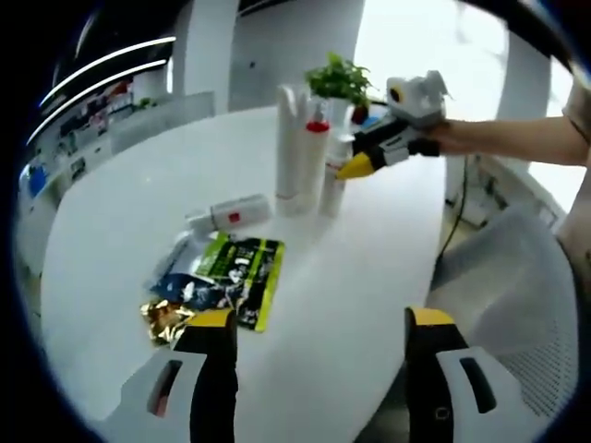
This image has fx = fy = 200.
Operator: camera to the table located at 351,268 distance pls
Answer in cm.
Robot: About 23.4 cm
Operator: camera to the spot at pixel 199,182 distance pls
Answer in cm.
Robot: About 34.4 cm
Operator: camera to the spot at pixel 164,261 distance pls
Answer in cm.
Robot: About 19.8 cm
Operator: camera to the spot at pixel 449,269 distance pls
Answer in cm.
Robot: About 23.2 cm
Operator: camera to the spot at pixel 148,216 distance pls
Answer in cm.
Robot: About 25.5 cm
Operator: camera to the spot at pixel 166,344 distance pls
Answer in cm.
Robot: About 12.6 cm
